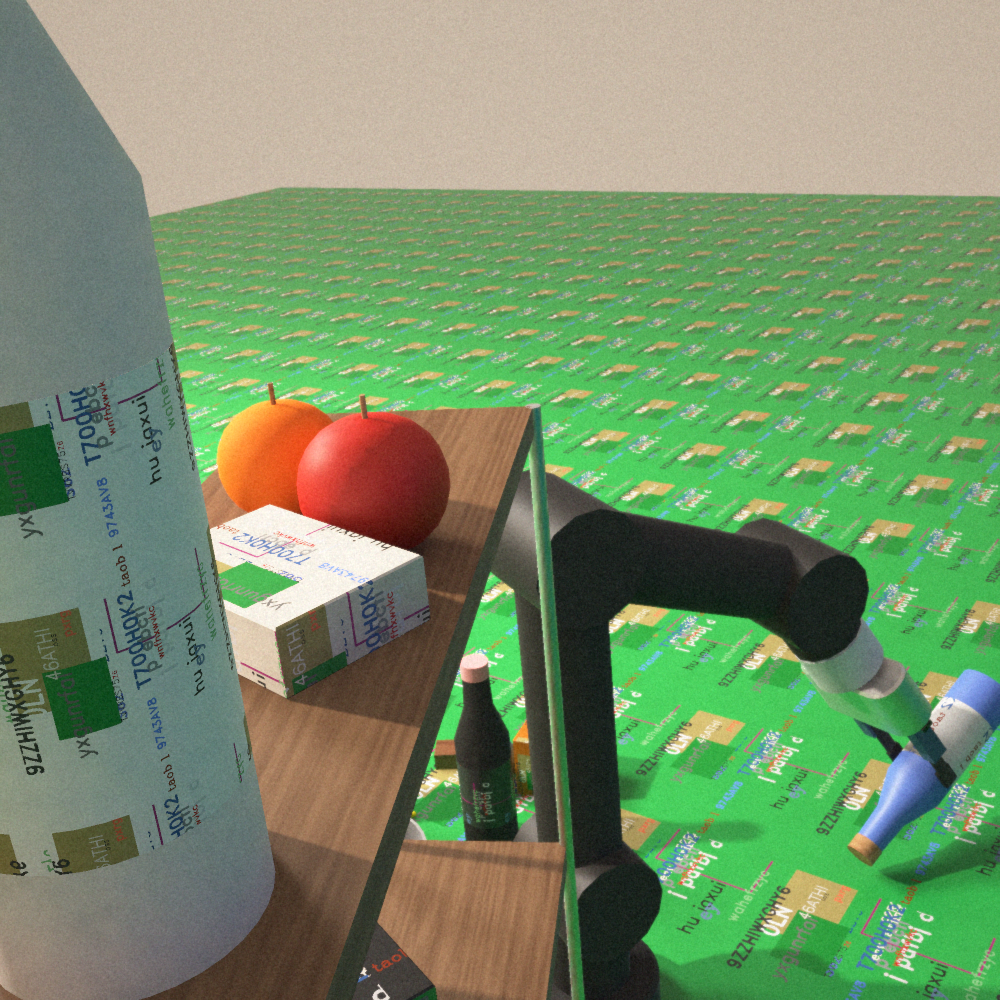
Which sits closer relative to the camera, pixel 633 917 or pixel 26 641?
pixel 26 641

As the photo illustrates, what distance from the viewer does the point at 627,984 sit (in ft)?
3.52

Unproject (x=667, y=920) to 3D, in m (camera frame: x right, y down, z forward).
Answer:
(0.168, 0.422, 1.193)

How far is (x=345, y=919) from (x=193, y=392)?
2945 mm

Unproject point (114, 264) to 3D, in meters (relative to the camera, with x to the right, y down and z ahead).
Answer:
(-0.078, -0.048, 0.241)

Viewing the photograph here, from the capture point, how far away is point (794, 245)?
4237 millimetres

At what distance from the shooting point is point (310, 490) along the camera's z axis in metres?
0.49

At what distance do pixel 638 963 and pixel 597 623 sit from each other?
0.39 m

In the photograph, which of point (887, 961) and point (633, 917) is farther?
point (887, 961)

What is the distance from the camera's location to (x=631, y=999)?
1057 millimetres

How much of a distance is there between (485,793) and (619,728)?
0.30 metres

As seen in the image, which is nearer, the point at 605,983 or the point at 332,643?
the point at 332,643

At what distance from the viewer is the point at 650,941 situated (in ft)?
3.83

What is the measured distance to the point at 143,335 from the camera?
0.25 meters

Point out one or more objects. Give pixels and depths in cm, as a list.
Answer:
- bottle [917, 775]: 121.4 cm

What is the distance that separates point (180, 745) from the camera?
0.28 metres

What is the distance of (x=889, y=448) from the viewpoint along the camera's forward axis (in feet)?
7.66

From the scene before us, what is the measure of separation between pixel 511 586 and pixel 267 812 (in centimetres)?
57.4
